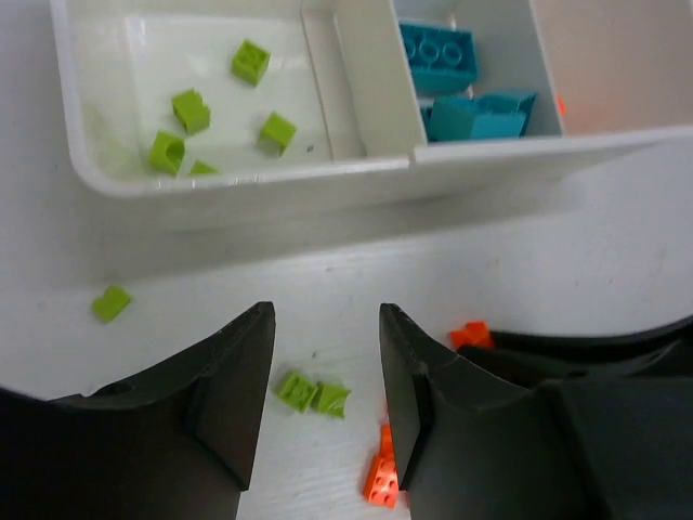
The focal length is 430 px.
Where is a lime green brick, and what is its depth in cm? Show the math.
Position in the image: (167, 152)
Endpoints: (161, 170), (173, 135)
Span in the image = √((173 − 161)² + (170 − 135)²) = 37 px
Real span ≈ 1.8 cm
Depth = focal length × real span ÷ span in the image = 430 × 1.8 ÷ 37 = 20.9 cm
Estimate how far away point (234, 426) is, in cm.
9.6
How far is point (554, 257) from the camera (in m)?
0.295
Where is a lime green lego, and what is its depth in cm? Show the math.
Position in the image: (251, 60)
Endpoints: (241, 77), (259, 48)
Span in the image = √((259 − 241)² + (77 − 48)²) = 34 px
Real span ≈ 1.9 cm
Depth = focal length × real span ÷ span in the image = 430 × 1.9 ÷ 34 = 24.0 cm
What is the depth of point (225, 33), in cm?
24.2
